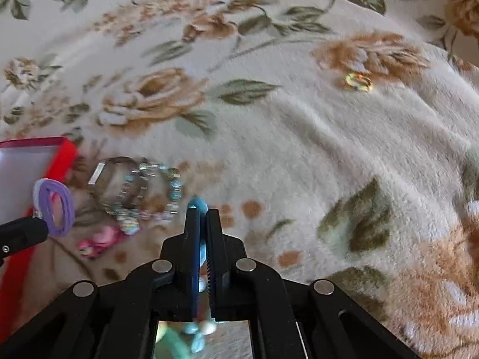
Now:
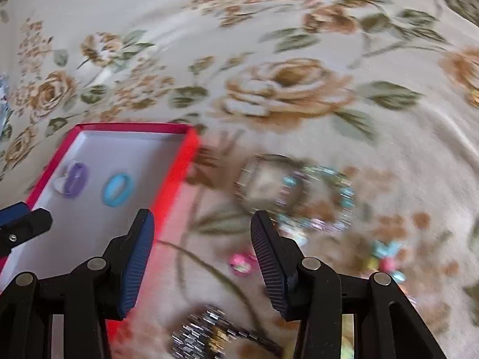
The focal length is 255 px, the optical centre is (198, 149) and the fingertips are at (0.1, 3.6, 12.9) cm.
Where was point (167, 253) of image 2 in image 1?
[47, 245]
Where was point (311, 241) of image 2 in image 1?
[143, 230]
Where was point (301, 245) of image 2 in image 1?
[132, 233]
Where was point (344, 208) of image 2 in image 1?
[173, 200]
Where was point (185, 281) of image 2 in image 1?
[55, 267]
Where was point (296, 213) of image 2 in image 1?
[134, 206]
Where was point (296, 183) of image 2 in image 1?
[134, 180]
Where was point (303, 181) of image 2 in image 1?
[140, 178]
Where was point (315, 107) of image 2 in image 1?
[166, 112]
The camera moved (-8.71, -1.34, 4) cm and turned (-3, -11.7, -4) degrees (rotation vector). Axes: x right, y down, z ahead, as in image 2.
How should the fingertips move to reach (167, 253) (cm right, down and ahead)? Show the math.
Match in image 1: (47, 245)
Lens distortion: too large to triangulate
Estimated depth ≈ 20.0 cm
Right of the camera ≈ -2.6 cm
Down from the camera ≈ 8.7 cm
From the fingertips = (right, down, depth) - fingertips = (-2.6, 8.7, 20.0) - (0.1, 3.6, 12.9) = (-2.7, 5.1, 7.1) cm
If I closed now, would that point be between the fingertips? no
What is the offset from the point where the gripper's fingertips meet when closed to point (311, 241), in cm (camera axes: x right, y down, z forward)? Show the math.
Match in image 1: (143, 230)
Lens distortion: too large to triangulate
Estimated depth ≈ 15.8 cm
Right of the camera ≈ 7.9 cm
Down from the camera ≈ 6.4 cm
From the fingertips = (right, down, depth) - fingertips = (7.9, 6.4, 15.8) - (0.1, 3.6, 12.9) = (7.8, 2.8, 2.9) cm
If I closed now, would that point be between the fingertips? no
